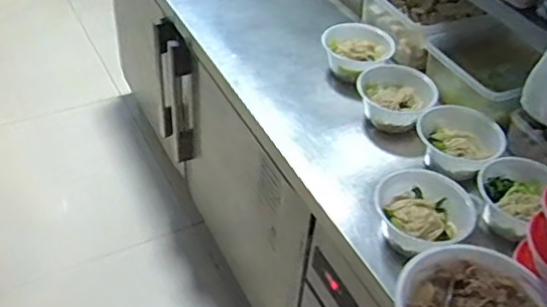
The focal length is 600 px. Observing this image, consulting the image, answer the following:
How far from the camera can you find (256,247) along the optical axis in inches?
65.81

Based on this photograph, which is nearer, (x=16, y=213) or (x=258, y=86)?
(x=258, y=86)

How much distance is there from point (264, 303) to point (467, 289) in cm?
91.6

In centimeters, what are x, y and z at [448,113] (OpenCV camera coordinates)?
(38.6, -8.9, 130.4)

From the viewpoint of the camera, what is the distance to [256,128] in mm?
1364

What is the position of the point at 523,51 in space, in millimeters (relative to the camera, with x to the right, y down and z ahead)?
(691, -282, 1627)

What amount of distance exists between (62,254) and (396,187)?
4.458 ft

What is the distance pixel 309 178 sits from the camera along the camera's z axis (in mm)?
1194

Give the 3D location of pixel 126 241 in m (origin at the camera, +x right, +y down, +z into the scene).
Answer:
(-0.513, 0.305, 2.118)

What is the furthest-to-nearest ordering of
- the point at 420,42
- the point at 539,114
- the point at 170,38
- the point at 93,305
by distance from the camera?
the point at 93,305, the point at 170,38, the point at 420,42, the point at 539,114

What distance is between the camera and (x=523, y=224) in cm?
106.1

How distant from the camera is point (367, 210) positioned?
1137 millimetres

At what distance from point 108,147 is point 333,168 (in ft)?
4.925

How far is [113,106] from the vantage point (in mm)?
2853

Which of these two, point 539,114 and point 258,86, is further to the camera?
point 258,86

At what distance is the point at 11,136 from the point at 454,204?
2.034 meters

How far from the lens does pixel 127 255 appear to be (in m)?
2.089

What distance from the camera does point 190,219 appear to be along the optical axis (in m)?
2.212

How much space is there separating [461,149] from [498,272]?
33.9 cm

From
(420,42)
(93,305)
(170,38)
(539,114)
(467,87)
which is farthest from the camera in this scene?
(93,305)

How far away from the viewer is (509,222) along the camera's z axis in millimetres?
1077

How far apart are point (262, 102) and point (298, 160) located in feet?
0.711

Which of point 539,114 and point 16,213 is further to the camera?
point 16,213
